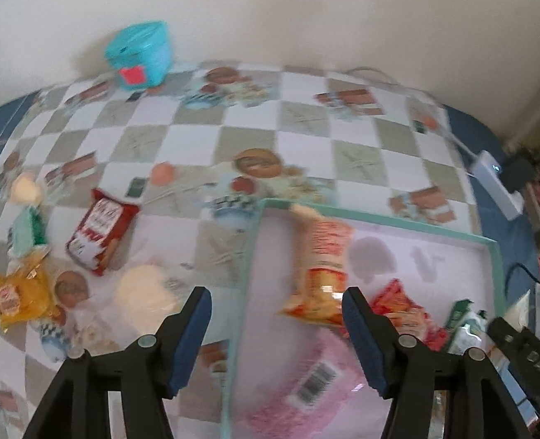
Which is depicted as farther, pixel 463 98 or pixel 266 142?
pixel 463 98

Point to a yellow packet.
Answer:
(17, 294)

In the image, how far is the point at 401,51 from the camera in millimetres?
306

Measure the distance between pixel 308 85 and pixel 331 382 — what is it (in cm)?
35.9

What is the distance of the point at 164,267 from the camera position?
8.43 inches

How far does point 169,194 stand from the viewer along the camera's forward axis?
24.5cm

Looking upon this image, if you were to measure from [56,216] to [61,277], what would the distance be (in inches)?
3.04

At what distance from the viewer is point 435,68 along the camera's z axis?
0.316 meters

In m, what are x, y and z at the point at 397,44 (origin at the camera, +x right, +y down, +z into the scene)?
(0.200, -0.280, 0.294)

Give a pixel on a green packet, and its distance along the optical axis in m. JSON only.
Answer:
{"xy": [466, 319], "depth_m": 0.181}

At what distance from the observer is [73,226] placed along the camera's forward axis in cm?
22.1

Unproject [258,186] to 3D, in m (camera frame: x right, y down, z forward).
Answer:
(-0.012, -0.033, 0.256)

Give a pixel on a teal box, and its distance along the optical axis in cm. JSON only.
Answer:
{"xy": [139, 53], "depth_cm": 25.1}

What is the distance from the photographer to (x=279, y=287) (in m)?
0.213

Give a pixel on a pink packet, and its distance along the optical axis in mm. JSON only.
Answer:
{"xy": [305, 388], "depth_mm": 148}

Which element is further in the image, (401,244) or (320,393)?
(401,244)

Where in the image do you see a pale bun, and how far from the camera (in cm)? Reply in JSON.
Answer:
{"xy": [143, 294], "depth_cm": 17.4}

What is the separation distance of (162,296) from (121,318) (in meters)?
0.057

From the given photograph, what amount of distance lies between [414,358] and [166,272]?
195 millimetres

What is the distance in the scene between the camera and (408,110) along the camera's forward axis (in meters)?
0.334

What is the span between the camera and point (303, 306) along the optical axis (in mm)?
174

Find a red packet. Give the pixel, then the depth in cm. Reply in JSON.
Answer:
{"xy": [400, 310], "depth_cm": 18.2}

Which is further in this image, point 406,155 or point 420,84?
point 420,84
